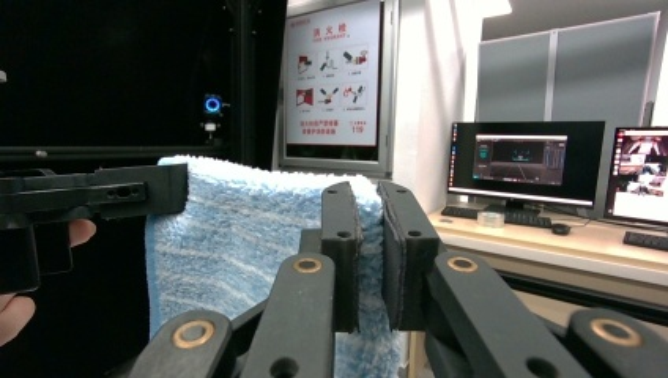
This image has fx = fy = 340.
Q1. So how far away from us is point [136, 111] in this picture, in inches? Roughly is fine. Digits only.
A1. 49

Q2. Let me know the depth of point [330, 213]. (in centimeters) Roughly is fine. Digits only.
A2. 9

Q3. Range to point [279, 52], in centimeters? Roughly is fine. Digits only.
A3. 139

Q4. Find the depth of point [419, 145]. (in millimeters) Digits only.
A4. 1394

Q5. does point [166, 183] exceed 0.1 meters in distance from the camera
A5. yes

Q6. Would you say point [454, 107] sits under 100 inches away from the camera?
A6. yes

